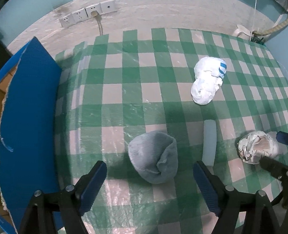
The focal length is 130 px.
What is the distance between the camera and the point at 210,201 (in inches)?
2.45

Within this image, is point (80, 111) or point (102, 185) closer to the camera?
point (102, 185)

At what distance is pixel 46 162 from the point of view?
13.9cm

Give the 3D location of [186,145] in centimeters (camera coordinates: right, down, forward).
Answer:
(5.9, 4.0, 16.8)

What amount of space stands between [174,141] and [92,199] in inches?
3.67

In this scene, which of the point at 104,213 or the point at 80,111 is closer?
the point at 104,213

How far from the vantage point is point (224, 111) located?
0.619 feet

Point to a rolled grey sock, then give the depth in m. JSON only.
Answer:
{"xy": [153, 156], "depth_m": 0.118}

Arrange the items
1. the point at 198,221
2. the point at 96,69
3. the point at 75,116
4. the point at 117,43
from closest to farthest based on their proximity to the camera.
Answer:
1. the point at 198,221
2. the point at 75,116
3. the point at 96,69
4. the point at 117,43

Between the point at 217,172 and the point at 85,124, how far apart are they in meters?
0.202

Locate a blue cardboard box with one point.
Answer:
(26,122)

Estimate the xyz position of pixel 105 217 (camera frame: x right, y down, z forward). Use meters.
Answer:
(-0.052, 0.129, 0.121)

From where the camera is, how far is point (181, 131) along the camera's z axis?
176 millimetres

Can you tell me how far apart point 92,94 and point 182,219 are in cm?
22.0

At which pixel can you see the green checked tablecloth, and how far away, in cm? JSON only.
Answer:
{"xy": [129, 91], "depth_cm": 19.1}

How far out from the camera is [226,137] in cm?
17.2

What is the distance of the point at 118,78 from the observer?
197mm

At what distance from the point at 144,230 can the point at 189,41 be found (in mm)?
348

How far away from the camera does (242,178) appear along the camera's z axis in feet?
0.450

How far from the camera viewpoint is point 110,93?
18.5 cm

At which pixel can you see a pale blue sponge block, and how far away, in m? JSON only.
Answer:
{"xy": [208, 143], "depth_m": 0.158}
